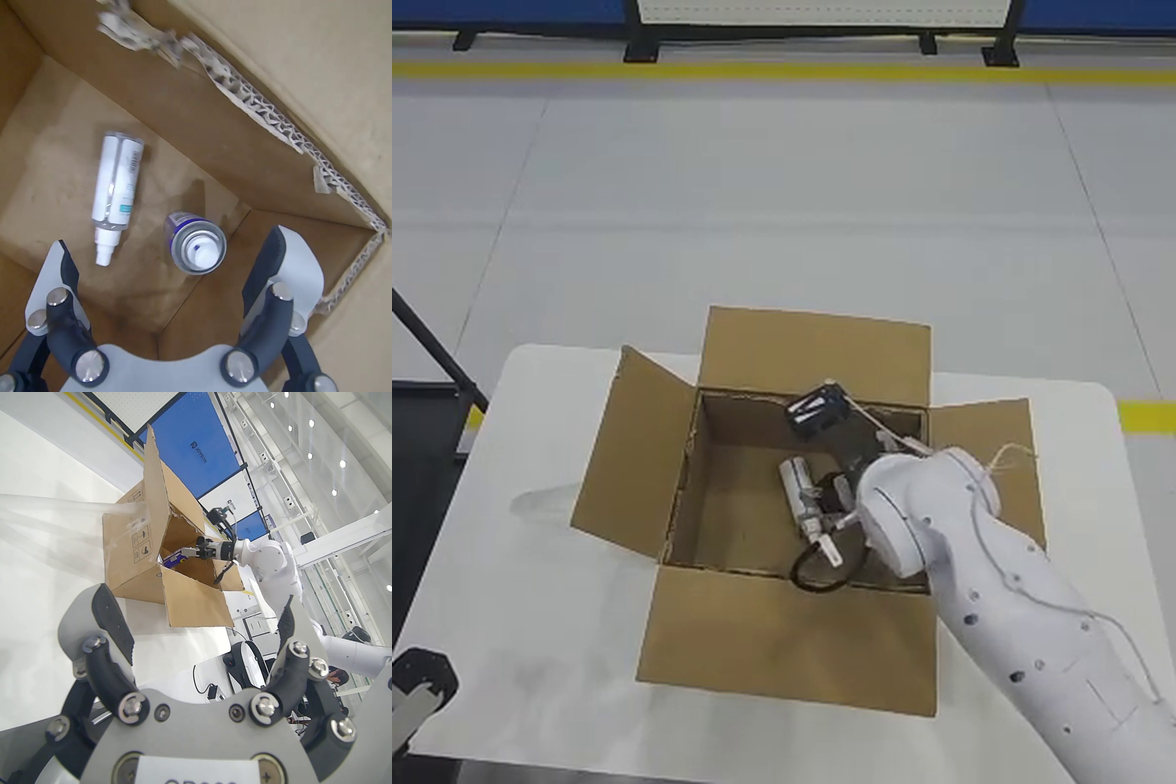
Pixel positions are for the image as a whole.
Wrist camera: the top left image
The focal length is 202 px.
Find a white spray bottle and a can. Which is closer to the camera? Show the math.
White spray bottle: pixel (116, 183), depth ≈ 20.6 cm
Can: pixel (195, 245), depth ≈ 16.2 cm
Depths: 16.2 < 20.6
Answer: can
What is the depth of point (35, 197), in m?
0.234
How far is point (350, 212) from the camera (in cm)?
11.7
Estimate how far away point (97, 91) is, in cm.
22.0
